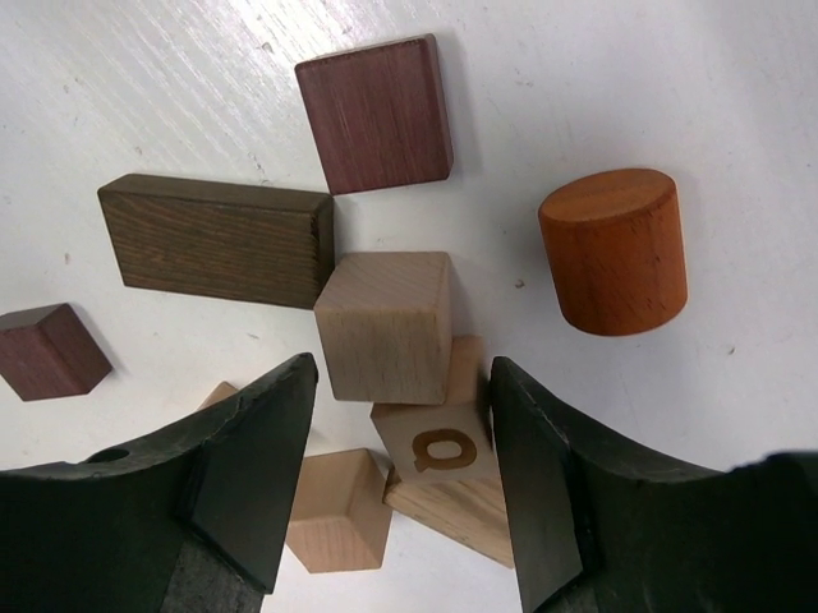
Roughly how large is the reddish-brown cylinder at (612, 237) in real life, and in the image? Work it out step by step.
Real size ≈ 3.8 cm
Opposite edges: (602, 172), (629, 333)
Size in the image = √((629 − 602)² + (333 − 172)²) = 163 px
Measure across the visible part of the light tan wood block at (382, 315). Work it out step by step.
Real size ≈ 4.0 cm
Opposite edges: (382, 253), (382, 401)
Size in the image = 401 − 253 = 148 px
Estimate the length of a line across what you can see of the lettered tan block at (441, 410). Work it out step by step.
Real size ≈ 3.1 cm
Opposite edges: (372, 418), (485, 405)
Size in the image = √((485 − 372)² + (418 − 405)²) = 114 px
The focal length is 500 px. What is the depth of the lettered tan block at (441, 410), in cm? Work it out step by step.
Depth = focal length × real size / size in the image = 500 × 3.1 / 114 = 13.6 cm
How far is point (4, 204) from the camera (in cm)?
15.1
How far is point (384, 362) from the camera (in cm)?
12.5
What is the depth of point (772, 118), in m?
0.11
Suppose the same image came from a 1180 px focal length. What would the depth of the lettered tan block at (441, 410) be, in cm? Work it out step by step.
Depth = focal length × real size / size in the image = 1180 × 3.1 / 114 = 32.1 cm
